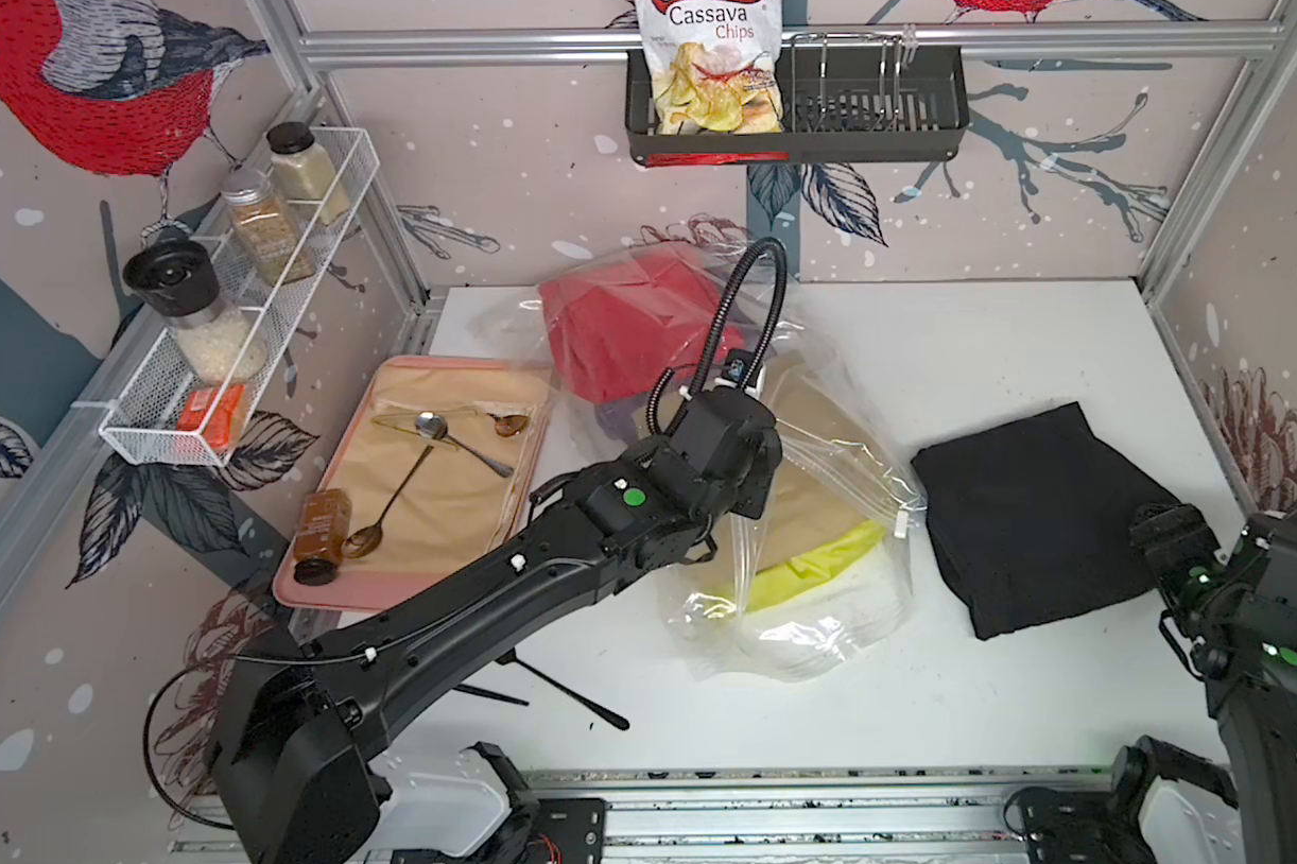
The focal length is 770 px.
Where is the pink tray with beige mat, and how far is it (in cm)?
(437, 460), 102.7 cm
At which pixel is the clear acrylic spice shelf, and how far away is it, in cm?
(192, 403), 68.6 cm
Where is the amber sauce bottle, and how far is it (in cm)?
(325, 517), 93.2 cm
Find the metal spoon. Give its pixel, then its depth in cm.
(364, 539), 93.9 cm
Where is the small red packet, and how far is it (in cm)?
(210, 417), 64.1 cm
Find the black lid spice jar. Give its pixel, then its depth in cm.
(178, 279), 64.8 cm
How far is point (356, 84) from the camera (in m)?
1.010
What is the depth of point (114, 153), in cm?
70.3
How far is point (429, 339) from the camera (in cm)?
119.4
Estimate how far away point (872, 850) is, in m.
0.750
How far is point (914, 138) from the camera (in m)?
0.941
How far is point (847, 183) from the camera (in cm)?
116.2
